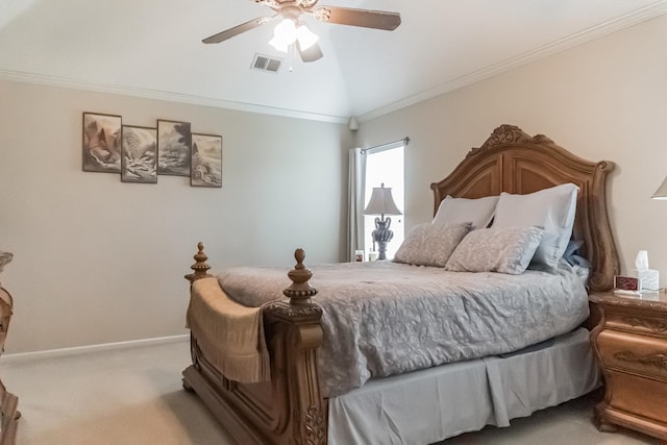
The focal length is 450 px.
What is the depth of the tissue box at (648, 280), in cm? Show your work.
Edge pixels: (636, 275), (659, 275)
Real size ≈ 13.9 cm
Size in pixels = 659 - 636 = 23 px
Depth = focal length · real size / size in pixels = 450 · 13.9 / 23 = 272.0 cm
